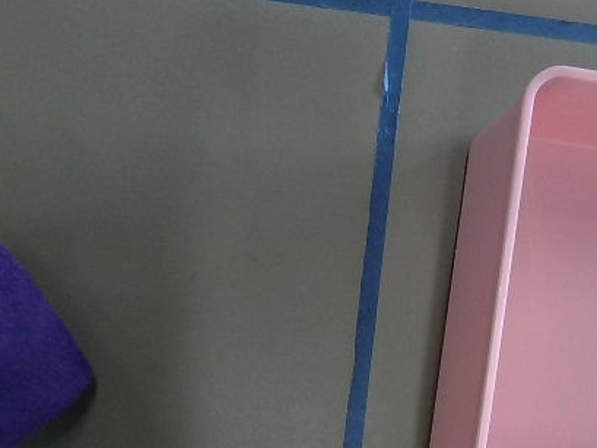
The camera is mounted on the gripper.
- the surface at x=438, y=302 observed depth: 35.8 centimetres
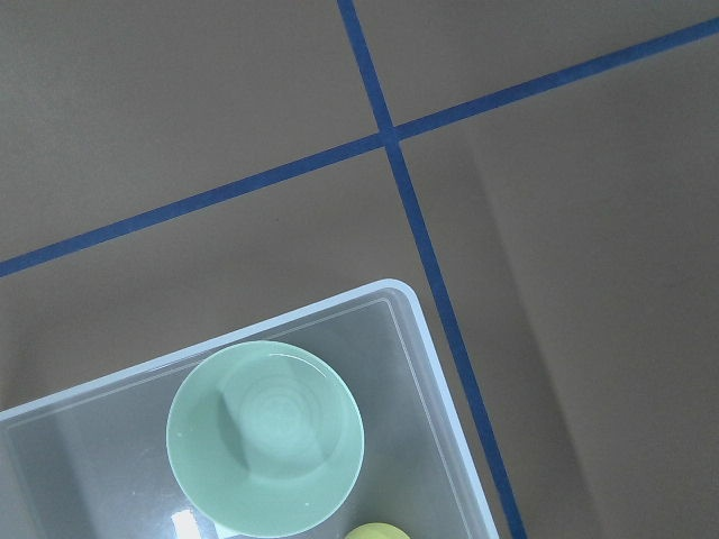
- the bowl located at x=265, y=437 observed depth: 35.5 centimetres
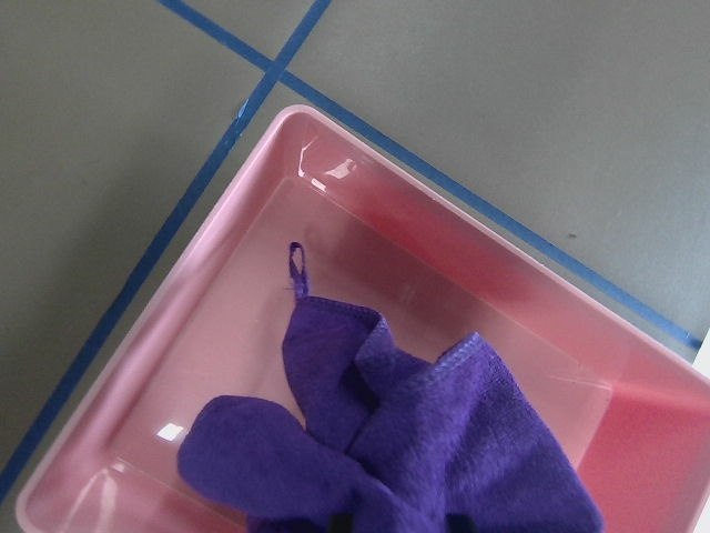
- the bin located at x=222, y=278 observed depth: 35.0 centimetres
